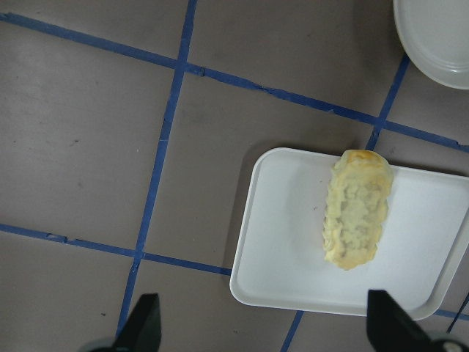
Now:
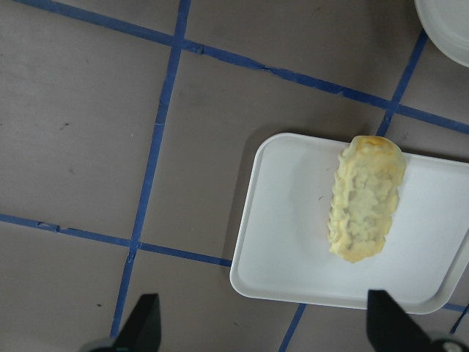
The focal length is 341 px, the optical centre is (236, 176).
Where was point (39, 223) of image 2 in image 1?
[47, 234]
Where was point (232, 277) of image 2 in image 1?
[232, 285]
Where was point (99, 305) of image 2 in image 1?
[103, 314]
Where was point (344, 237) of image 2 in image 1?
[337, 246]
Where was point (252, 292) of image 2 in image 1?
[251, 300]
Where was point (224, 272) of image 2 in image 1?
[224, 281]
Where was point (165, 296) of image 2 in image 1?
[166, 304]
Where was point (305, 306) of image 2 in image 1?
[302, 313]
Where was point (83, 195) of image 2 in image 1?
[90, 207]
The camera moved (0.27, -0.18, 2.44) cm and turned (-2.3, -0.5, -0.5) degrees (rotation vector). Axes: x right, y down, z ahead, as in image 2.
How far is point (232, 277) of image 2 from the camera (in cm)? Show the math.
In image 1: (232, 285)
Lens distortion: small
Without the rotation = (232, 285) rotated by (2.3, 0.5, 0.5) degrees = (234, 270)
Shift in y = 270 - 277 = -7 px, too small to triangulate
Depth ~ 42.6 cm
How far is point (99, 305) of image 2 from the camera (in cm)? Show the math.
In image 1: (103, 314)
Lens distortion: small
Without the rotation = (103, 314) rotated by (2.3, 0.5, 0.5) degrees = (107, 297)
Shift in x = 107 - 99 = 8 px, too small to triangulate
Depth ~ 44.0 cm
